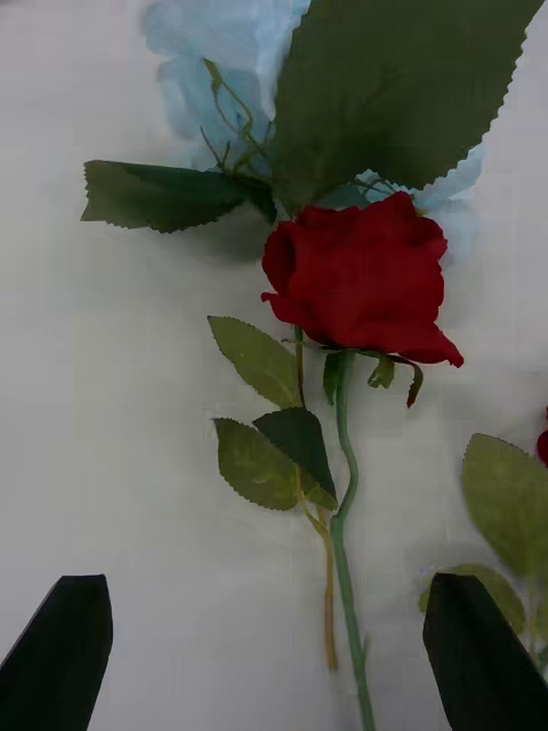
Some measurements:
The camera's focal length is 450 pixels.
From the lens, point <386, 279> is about 7 in away.
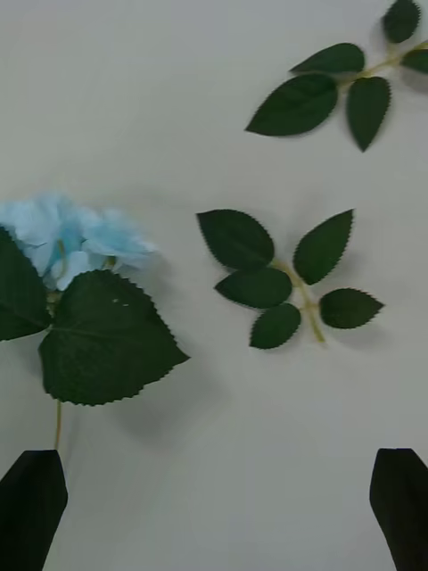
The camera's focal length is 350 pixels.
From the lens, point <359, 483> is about 10 in away.
